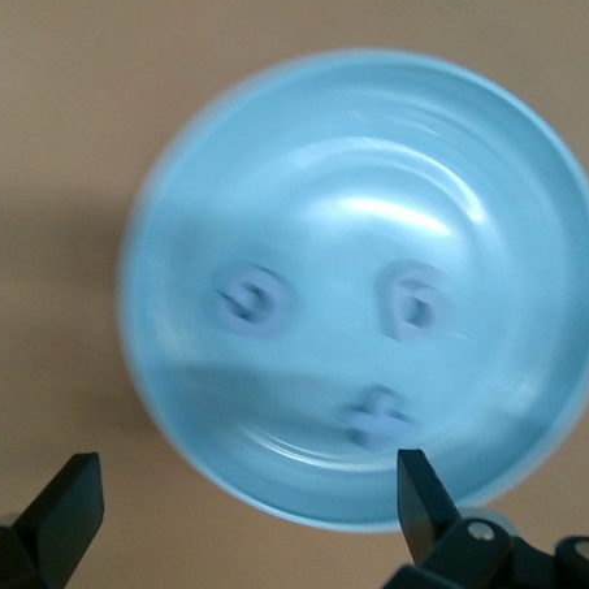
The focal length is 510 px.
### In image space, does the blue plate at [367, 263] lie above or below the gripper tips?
In the image, the blue plate at [367, 263] is above the gripper tips.

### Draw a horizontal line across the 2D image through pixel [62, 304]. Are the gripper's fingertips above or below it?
In the 2D image, the gripper's fingertips are below pixel [62, 304].

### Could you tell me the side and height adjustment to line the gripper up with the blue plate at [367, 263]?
About 0.048 meters to the right and 0.060 meters up.

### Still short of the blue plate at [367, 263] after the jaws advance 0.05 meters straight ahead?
yes

